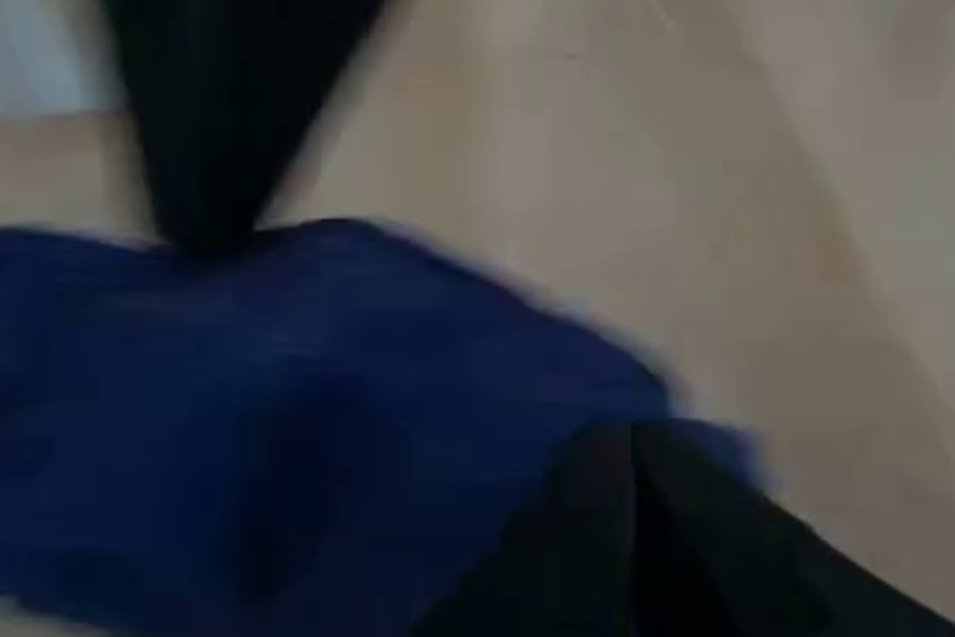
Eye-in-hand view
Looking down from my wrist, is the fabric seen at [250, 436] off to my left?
Yes
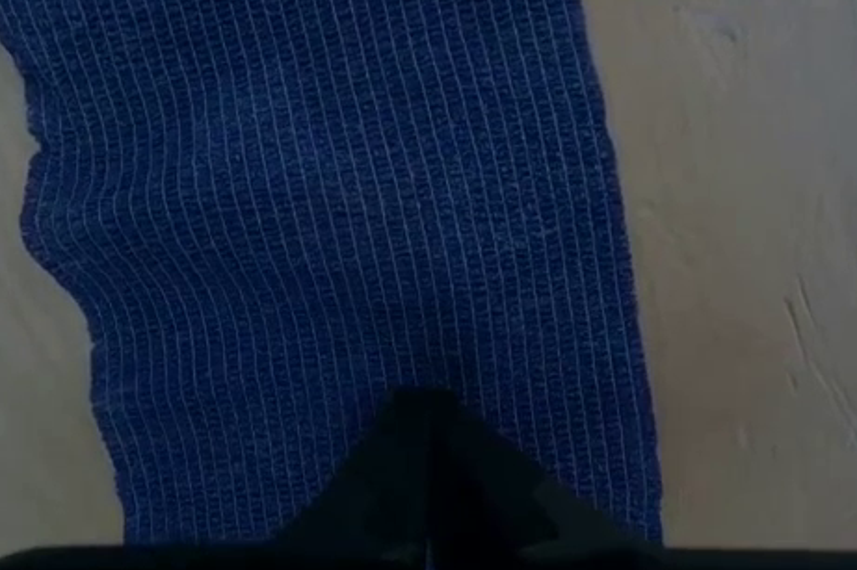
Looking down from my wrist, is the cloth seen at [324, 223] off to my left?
Yes
